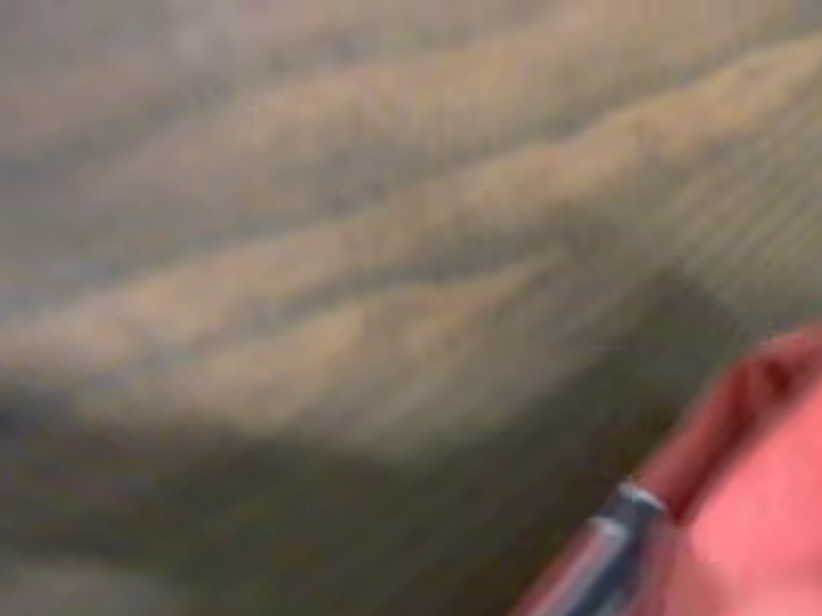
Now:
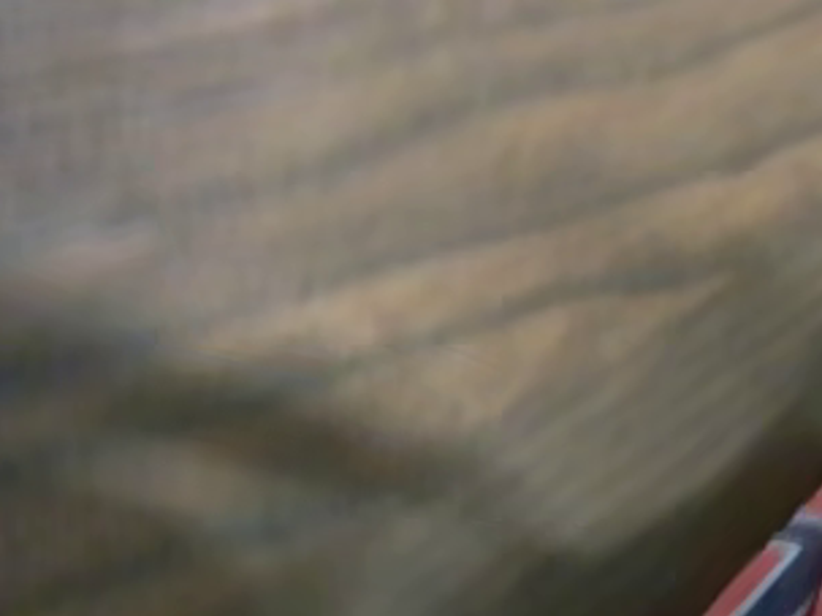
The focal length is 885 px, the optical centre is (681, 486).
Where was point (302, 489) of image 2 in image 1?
[36, 531]
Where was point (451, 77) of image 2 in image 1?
[206, 56]
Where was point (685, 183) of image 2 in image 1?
[500, 154]
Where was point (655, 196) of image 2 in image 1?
[464, 171]
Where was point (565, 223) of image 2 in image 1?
[356, 208]
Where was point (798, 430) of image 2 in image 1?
[650, 411]
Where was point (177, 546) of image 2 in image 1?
out of view
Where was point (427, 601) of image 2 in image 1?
out of view
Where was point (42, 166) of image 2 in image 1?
out of view
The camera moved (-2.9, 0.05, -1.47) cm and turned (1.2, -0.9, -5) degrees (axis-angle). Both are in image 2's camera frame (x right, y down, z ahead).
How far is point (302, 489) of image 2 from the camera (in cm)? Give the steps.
Match in image 1: (36, 531)
Lens distortion: too large to triangulate
Depth ~ 13.8 cm
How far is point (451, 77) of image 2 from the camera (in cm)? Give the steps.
Match in image 1: (206, 56)
Lens distortion: small
Corrected for the turn = (206, 56) rotated by (-1.2, 0.9, 5) degrees = (266, 44)
Shift in x = 266 - 451 = -185 px
Pixels from centre = 266 - 681 = -415 px
Depth = (focal length * move right - pixels from centre * move ahead) / shift = (885 * (-2.9) - (-415) * (-1.47)) / (-185) = (-2566.5 - 610.05) / (-185) = -3176.55 / (-185) = 17.2 cm
